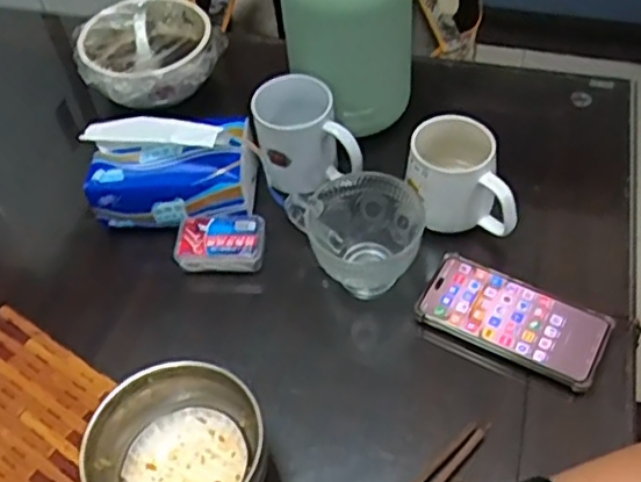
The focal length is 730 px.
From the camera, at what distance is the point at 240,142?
74.2 centimetres

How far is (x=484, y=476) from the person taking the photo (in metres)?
0.58

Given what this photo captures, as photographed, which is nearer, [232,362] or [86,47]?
[232,362]

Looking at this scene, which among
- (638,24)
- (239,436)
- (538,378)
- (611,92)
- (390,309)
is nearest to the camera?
(239,436)

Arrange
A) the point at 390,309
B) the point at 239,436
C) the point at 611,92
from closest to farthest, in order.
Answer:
the point at 239,436 → the point at 390,309 → the point at 611,92

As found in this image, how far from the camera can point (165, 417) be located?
59.4 centimetres

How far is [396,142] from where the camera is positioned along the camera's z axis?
0.90m

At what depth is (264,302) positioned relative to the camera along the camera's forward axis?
755 mm

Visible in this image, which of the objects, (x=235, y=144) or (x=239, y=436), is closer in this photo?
(x=239, y=436)

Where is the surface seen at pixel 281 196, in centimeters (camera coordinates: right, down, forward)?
(-4.2, -4.8, 80.5)

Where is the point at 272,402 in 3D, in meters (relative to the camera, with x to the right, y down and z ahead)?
(-0.041, 0.139, 0.636)

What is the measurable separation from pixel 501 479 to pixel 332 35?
45.5 cm

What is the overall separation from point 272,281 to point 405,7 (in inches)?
12.78

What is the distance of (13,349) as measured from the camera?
69.8 cm

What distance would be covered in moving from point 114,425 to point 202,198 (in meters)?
0.25

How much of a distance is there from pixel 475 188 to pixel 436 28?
22.61 inches

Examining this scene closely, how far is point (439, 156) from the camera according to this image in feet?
2.50

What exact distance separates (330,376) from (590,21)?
165.8 centimetres

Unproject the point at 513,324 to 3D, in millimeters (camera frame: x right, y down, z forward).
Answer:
(175, 76, 658)

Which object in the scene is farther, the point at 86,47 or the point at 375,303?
the point at 86,47

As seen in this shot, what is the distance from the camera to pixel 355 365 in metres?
0.67

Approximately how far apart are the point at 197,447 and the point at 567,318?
0.34 m

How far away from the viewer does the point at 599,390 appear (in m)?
0.63
